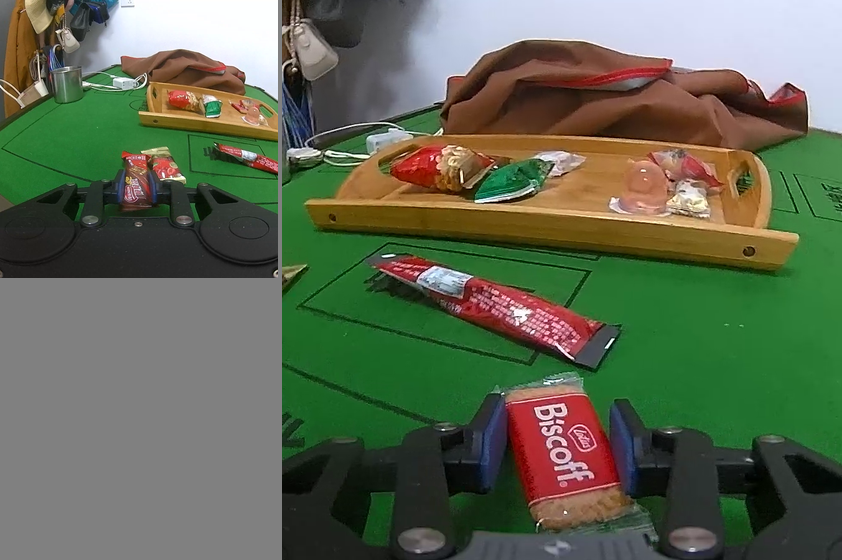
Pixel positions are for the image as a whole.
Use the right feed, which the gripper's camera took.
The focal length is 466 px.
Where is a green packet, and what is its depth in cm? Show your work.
Pixel: (512, 182)
Edges: (475, 191), (549, 173)
Size in pixels = sqrt((549 - 475)^2 + (191 - 173)^2) = 76 px
Physical size: about 6.5 cm
Distance = focal length * physical size / size in pixels = 466 * 6.5 / 76 = 39.9 cm
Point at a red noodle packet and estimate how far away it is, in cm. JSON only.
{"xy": [434, 169], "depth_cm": 38.3}
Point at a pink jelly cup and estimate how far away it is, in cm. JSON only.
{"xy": [643, 188], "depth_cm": 33.8}
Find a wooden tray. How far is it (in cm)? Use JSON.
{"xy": [540, 216], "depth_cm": 30.3}
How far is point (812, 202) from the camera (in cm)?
41.6
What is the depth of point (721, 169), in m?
0.444
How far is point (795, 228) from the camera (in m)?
0.354
